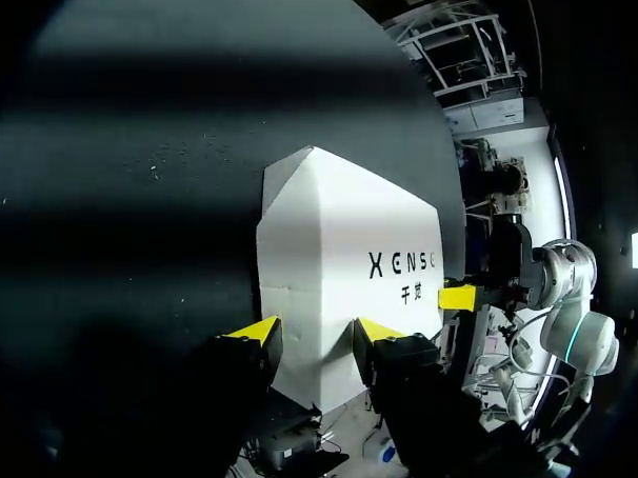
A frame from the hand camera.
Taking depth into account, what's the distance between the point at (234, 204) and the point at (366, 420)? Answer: 2.260 m
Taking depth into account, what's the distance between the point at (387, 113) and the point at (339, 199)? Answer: 0.228 m
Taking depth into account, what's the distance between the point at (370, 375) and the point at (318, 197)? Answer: 0.079 m
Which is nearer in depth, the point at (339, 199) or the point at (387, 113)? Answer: The point at (339, 199)
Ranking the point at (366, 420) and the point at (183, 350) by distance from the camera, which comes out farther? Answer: The point at (366, 420)
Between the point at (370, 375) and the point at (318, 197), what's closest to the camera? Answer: The point at (370, 375)
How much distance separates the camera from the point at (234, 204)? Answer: 0.116 m
